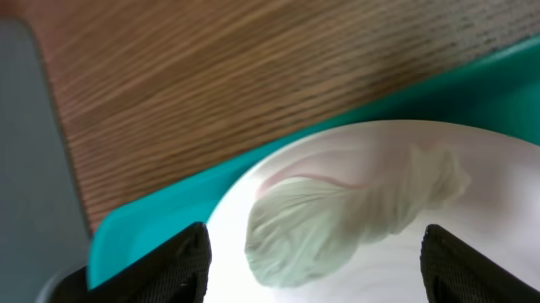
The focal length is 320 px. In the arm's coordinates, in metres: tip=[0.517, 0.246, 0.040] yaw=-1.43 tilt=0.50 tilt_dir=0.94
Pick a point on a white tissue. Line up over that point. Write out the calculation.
White tissue: pixel (315, 218)
Going straight down, the gripper lands at: (338, 213)
Error right in the picture ≈ -0.008 m
Error up in the picture ≈ -0.003 m
Picture right, in the arm's axes = (cos(yaw), sin(yaw)) = (cos(-1.43), sin(-1.43)) = (0.140, -0.990)
Picture up, in the arm's axes = (-sin(yaw), cos(yaw)) = (0.990, 0.140)
Move = error right · picture right + error up · picture up = -0.008 · (0.140, -0.990) + (-0.003) · (0.990, 0.140) = (-0.004, 0.007) m
Goal = tip + move = (0.517, 0.246) + (-0.004, 0.007) = (0.513, 0.253) m
Distance to move = √((-0.004)² + 0.007²) = 0.008 m
Already lined up (within 0.02 m)? 0.008 < 0.02, so yes
